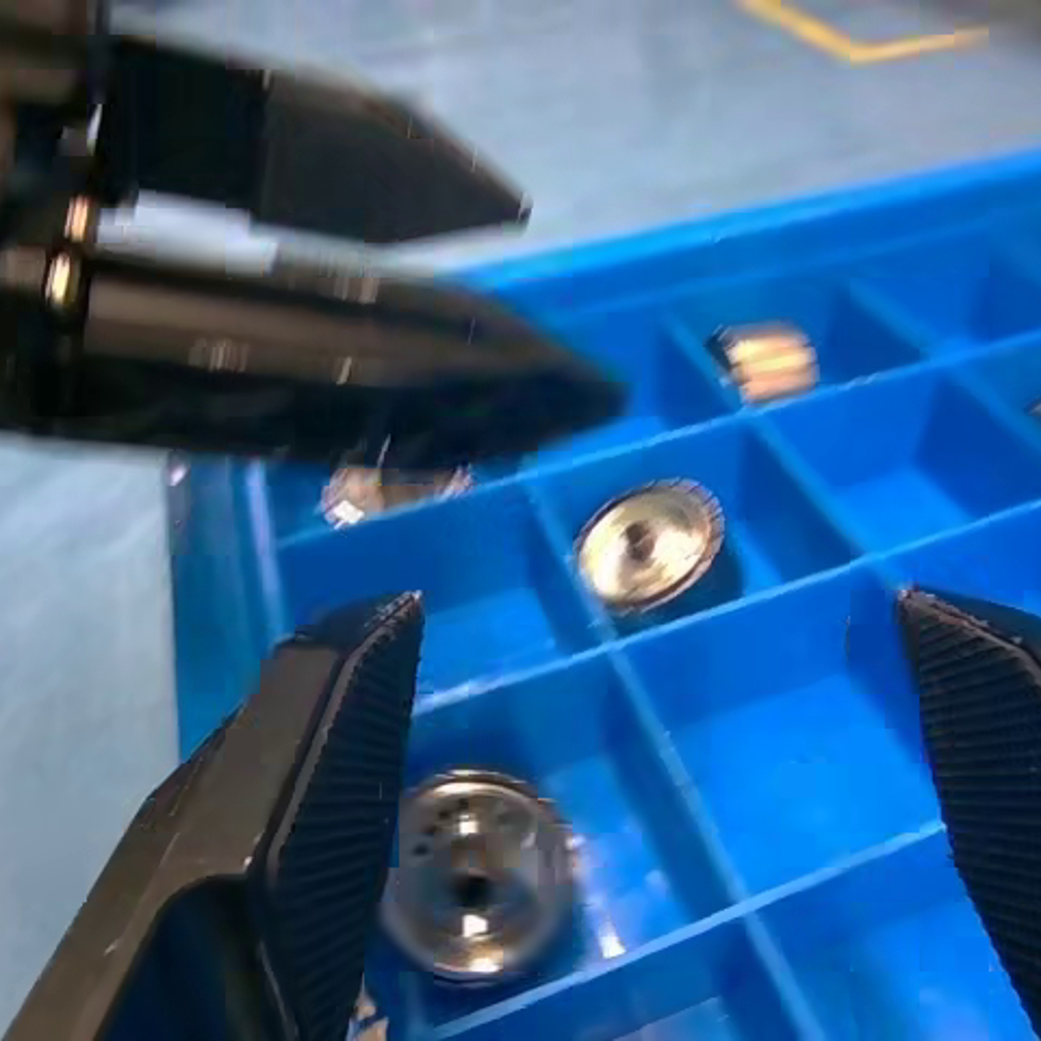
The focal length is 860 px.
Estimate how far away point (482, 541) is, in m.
0.197
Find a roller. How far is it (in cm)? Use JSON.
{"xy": [460, 870], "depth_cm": 14.5}
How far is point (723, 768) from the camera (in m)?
0.176
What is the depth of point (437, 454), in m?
0.115
